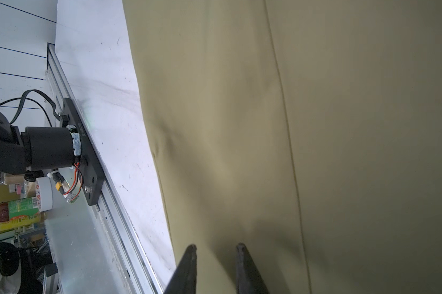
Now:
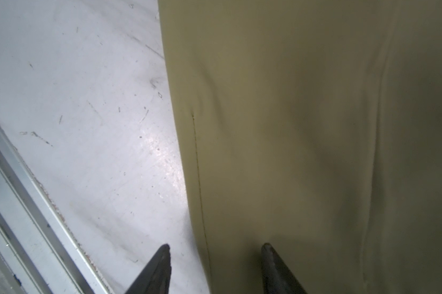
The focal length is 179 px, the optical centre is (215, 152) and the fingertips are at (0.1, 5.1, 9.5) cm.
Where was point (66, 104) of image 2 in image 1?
[130, 167]
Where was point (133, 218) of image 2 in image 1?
[163, 237]
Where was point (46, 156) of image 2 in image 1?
[128, 197]
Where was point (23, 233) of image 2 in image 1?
[126, 244]
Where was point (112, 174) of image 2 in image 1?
[151, 207]
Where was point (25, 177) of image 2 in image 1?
[123, 211]
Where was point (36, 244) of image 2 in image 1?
[131, 251]
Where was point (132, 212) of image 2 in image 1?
[162, 232]
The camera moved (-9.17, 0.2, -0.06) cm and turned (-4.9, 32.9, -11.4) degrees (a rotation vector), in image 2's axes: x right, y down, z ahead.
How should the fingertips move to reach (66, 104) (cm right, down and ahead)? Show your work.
Match in image 1: (130, 167)
Lens distortion: small
Corrected for the turn = (130, 167) rotated by (4.9, -32.9, 11.4) degrees = (-75, 111)
Shift in x = -75 - 66 = -141 px
Pixels from centre = -75 - 215 = -290 px
Depth = (focal length · move right - pixels from centre · move ahead) / shift = (179 · (-9.17) - (-290) · (-0.06)) / (-141) = (-1641.43 - 17.4) / (-141) = -1658.83 / (-141) = 11.8 cm
Right of the camera ≈ -9.9 cm
Down from the camera ≈ -3.0 cm
From the fingertips = (right, down, depth) - fingertips = (-9.9, -3.0, 11.8) - (0.1, 5.1, 9.5) = (-10.0, -8.1, 2.3) cm
Between the fingers? no
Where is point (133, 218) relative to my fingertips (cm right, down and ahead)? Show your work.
Match in image 1: (163, 237)
Lens distortion: small
Corrected for the turn = (163, 237) rotated by (4.9, -32.9, 11.4) degrees = (-11, 225)
Shift in x = -11 - 133 = -144 px
Pixels from centre = -11 - 215 = -226 px
Depth = (focal length · move right - pixels from centre · move ahead) / shift = (179 · (-9.17) - (-226) · (-0.06)) / (-144) = (-1641.43 - 13.56) / (-144) = -1654.99 / (-144) = 11.5 cm
Right of the camera ≈ -5.3 cm
Down from the camera ≈ 4.0 cm
From the fingertips = (right, down, depth) - fingertips = (-5.3, 4.0, 11.5) - (0.1, 5.1, 9.5) = (-5.4, -1.1, 2.0) cm
Between the fingers? no
